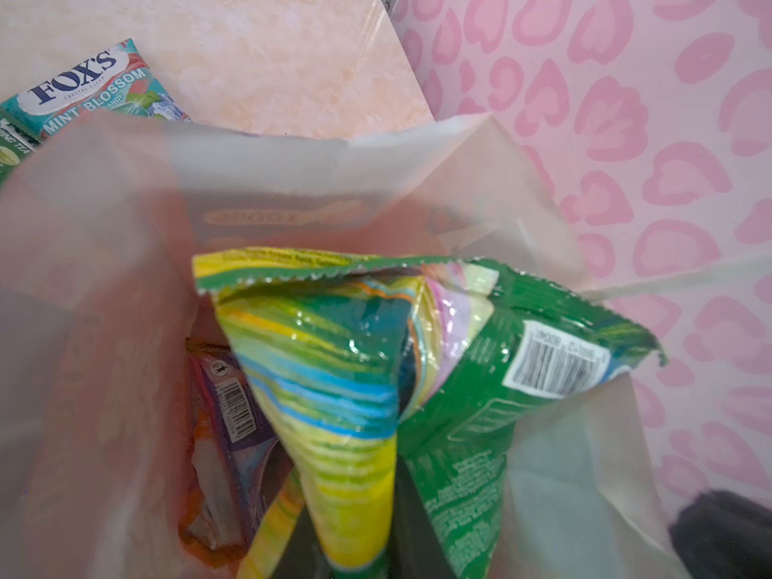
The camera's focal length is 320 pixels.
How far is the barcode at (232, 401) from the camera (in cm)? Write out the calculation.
Actual size ≈ 3.5 cm
Edges: (226, 381), (244, 436)
Size in pixels = sqrt((244 - 226)^2 + (436 - 381)^2) = 58 px
Distance = focal length * actual size / size in pixels = 320 * 3.5 / 58 = 19.3 cm
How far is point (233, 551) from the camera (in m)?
0.213
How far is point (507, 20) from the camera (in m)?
0.415
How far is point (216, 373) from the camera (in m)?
0.209
